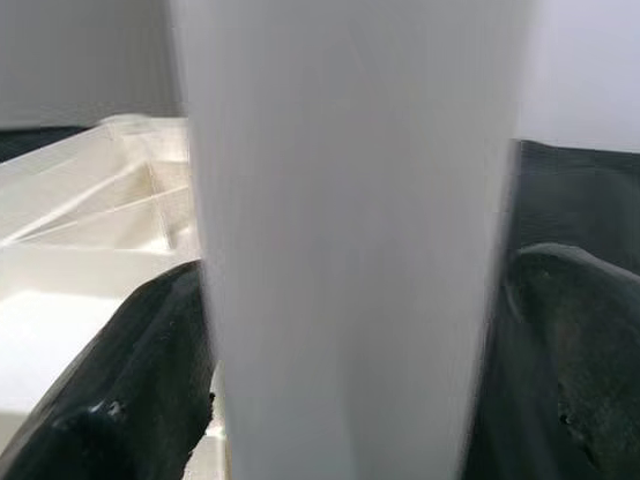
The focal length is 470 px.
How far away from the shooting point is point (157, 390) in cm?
6.3

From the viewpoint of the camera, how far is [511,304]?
0.287 feet

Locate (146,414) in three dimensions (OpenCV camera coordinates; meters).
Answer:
(-0.022, 0.022, 0.061)

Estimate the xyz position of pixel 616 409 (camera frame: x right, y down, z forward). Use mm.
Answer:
(40, 23, 63)

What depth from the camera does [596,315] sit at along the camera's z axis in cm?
6.8

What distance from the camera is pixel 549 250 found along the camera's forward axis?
3.26 inches

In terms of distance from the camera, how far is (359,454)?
0.225ft

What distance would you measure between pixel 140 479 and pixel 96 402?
0.01m

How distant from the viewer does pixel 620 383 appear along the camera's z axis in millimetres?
62

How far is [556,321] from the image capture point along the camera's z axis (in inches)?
2.99

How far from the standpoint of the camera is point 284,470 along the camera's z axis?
71 mm

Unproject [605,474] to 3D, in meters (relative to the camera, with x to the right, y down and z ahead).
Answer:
(0.040, 0.033, 0.065)

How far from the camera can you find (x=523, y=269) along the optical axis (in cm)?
8.5
